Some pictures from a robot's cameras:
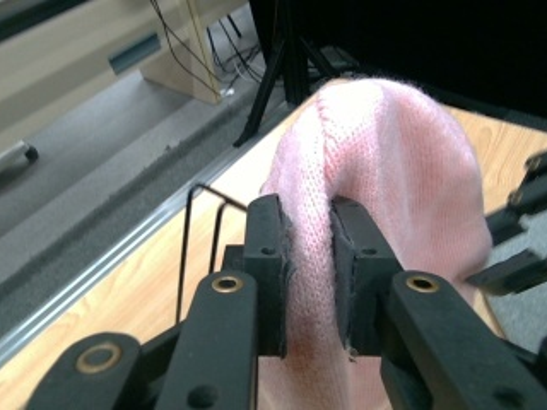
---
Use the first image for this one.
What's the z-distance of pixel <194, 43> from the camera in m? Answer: 1.50 m
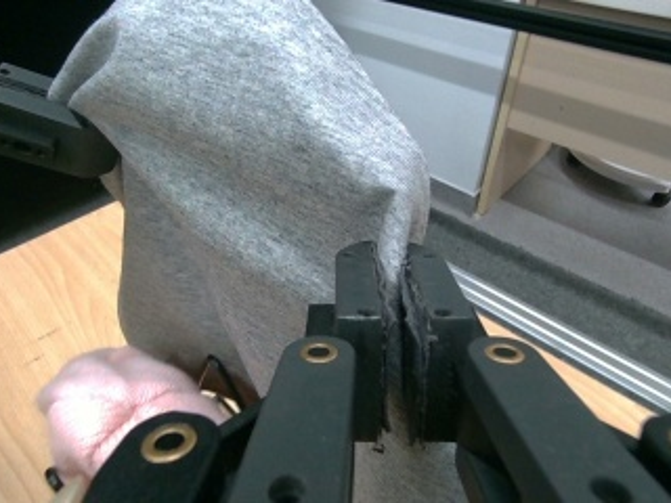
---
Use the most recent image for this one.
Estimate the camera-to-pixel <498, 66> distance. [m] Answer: 1.21 m
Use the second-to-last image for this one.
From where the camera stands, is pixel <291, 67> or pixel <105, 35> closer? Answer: pixel <105, 35>
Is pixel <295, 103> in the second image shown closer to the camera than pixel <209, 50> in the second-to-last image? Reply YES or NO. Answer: YES
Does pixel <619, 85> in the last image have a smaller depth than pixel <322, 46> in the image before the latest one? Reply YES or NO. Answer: YES
